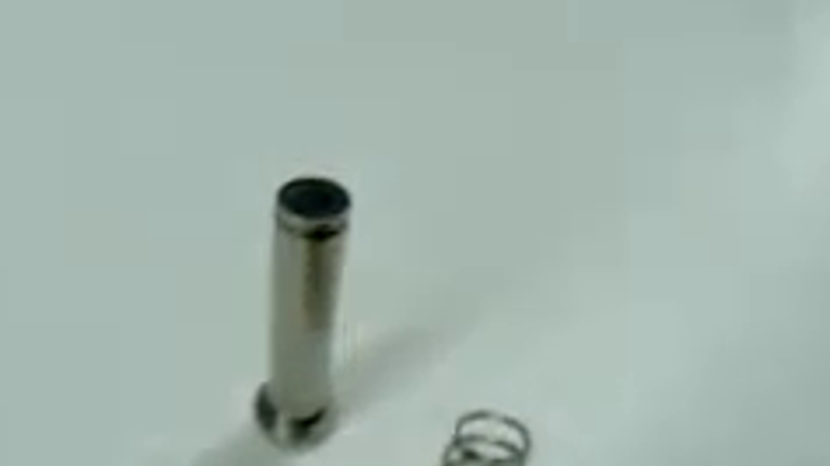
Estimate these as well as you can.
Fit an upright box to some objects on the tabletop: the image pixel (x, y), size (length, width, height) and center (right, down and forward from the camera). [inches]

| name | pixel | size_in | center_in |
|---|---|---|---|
| metal pin | [313, 215] | [0.5, 0.4, 2.3] | [-0.8, 0.7, 5.0] |

